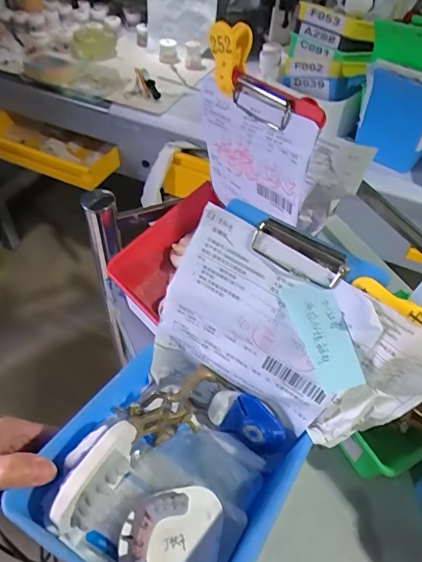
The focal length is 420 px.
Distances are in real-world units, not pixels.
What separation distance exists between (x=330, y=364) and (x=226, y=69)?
11.10 inches

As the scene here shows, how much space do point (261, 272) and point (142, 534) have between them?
0.199 metres

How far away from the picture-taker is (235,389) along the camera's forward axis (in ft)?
1.166

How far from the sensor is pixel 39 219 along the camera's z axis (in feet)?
6.629

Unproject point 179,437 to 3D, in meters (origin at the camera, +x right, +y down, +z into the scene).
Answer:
(-0.027, 0.135, 0.363)

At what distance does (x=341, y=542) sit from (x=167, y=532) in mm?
176

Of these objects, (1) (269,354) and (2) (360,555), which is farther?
(2) (360,555)

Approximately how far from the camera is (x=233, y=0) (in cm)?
150.5

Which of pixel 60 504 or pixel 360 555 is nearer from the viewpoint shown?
pixel 60 504

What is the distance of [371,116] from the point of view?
88.7 centimetres

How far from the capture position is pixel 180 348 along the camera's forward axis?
1.198 ft

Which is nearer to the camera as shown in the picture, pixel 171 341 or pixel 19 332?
pixel 171 341

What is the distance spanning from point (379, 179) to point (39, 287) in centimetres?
146.8

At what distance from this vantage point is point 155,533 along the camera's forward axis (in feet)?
0.976

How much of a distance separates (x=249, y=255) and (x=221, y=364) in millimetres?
102

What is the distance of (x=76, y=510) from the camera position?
26.3cm

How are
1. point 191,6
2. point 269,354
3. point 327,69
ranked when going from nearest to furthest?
point 269,354, point 327,69, point 191,6

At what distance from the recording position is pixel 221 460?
0.347m

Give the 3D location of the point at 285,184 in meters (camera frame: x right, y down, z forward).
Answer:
(0.071, -0.092, 0.399)

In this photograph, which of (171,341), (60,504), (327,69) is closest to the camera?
(60,504)

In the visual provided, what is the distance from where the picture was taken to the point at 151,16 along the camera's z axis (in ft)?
4.128

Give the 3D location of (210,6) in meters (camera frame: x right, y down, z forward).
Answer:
(-0.003, -0.768, 1.175)

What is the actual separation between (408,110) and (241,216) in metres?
0.688
